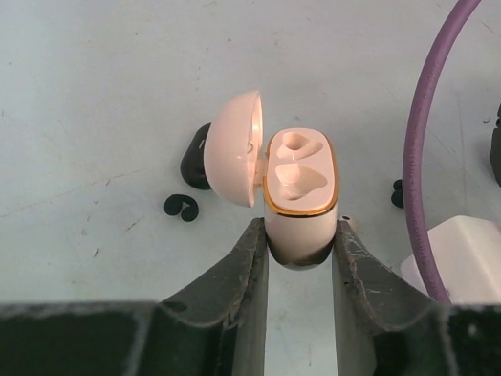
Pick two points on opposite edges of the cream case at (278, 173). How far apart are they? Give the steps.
Real size ~ 5.2 cm
Edges: (221, 109), (333, 235)
Size in the image = sqrt((333 - 221)**2 + (235 - 109)**2) = 169 px
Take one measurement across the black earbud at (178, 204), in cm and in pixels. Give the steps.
Real size ~ 2.7 cm
Edges: (166, 200), (198, 213)
Size in the image = sqrt((198 - 166)**2 + (213 - 200)**2) = 35 px
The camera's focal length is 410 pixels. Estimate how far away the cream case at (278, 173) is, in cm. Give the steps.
Depth = focal length * real size / size in the image = 410 * 5.2 / 169 = 12.6 cm
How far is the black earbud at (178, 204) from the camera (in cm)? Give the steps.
Depth = focal length * real size / size in the image = 410 * 2.7 / 35 = 31.6 cm
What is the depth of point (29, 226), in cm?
30.9
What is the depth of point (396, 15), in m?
0.53
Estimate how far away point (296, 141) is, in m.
0.15
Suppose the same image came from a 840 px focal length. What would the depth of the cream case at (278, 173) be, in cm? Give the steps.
Depth = focal length * real size / size in the image = 840 * 5.2 / 169 = 25.8 cm
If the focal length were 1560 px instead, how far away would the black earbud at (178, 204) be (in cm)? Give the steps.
Depth = focal length * real size / size in the image = 1560 * 2.7 / 35 = 120.3 cm
